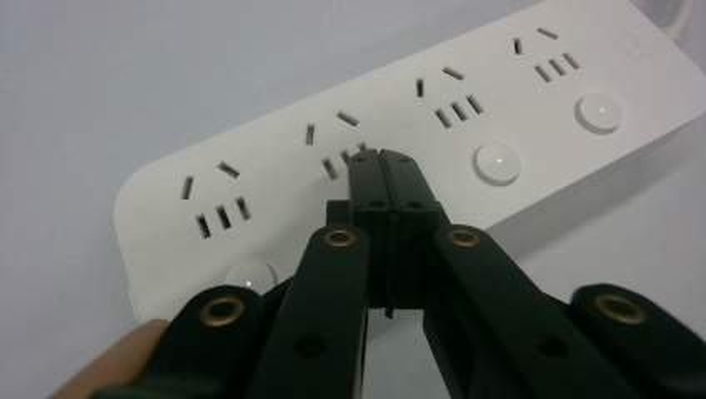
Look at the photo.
What is the Euclidean distance between the surface at 541,256 and the strip near 500,92 in cm?
6.4

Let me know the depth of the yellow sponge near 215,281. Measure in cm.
No yellow sponge visible.

